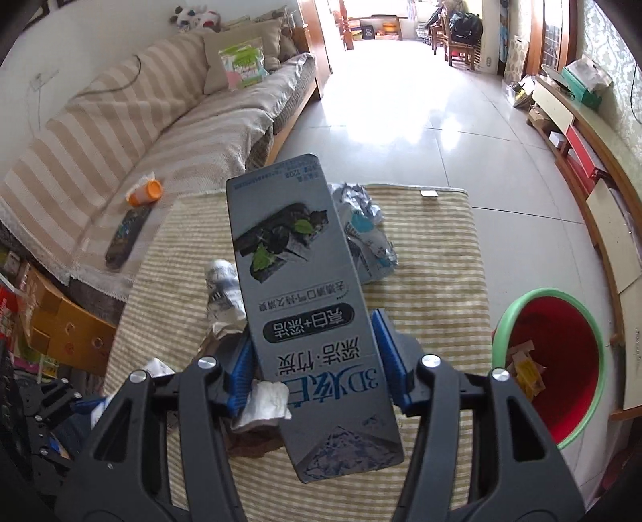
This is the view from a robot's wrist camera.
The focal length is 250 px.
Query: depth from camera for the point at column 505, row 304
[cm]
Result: The camera is 61.5 cm from the point at column 505, row 304.
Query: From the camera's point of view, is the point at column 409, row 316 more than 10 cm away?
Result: Yes
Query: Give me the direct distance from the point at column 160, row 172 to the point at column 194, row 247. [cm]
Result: Looks like 52.9 cm.
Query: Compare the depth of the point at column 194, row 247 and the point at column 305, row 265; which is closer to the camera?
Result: Should be the point at column 305, row 265.
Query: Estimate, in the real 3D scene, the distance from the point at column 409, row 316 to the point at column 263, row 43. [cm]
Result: approx 147.1 cm
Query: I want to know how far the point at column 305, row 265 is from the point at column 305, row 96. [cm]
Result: I'd say 139.8 cm.
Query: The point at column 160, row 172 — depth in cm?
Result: Looks like 67.9 cm.
